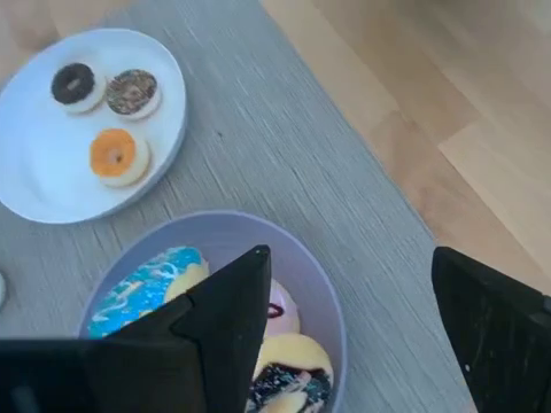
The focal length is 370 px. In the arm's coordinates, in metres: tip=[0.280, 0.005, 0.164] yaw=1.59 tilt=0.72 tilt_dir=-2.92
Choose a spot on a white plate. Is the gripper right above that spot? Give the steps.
White plate: pixel (24, 172)
Going straight down, the gripper lands at: (379, 312)
Gap right in the picture ~ -0.324 m
Gap up in the picture ~ 0.126 m
Picture right, in the arm's axes = (cos(yaw), sin(yaw)) = (cos(1.59), sin(1.59)) = (-0.019, 1.000)
Picture up, in the arm's axes = (-sin(yaw), cos(yaw)) = (-1.000, -0.019)
Move = gap right * picture right + gap up * picture up = -0.324 * (-0.019, 1.000) + 0.126 * (-1.000, -0.019) = (-0.120, -0.326) m
Target = tip + move = (0.280, 0.005) + (-0.120, -0.326) = (0.160, -0.321) m
Distance to move = sqrt((-0.120)**2 + (-0.326)**2) = 0.347 m
Lined up (within 0.02 m)? 0.347 >= 0.02, so no
